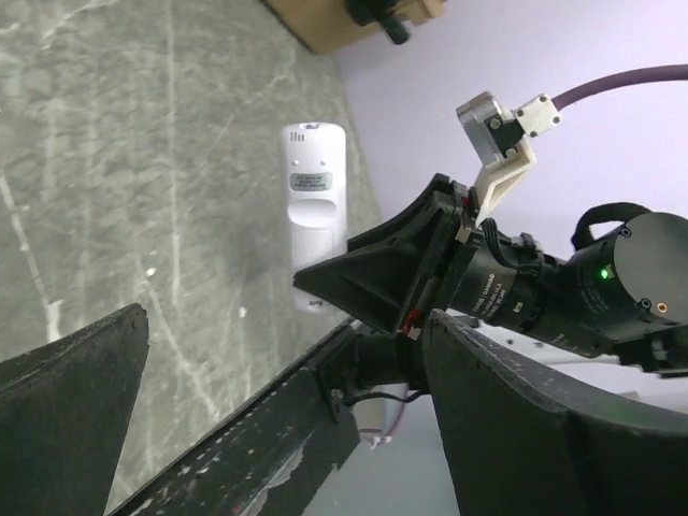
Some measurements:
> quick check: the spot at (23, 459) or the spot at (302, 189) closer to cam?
spot at (23, 459)
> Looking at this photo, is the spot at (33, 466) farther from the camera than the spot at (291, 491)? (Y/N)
N
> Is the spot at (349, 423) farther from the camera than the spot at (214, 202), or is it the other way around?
spot at (349, 423)
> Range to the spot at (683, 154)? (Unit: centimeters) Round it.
65
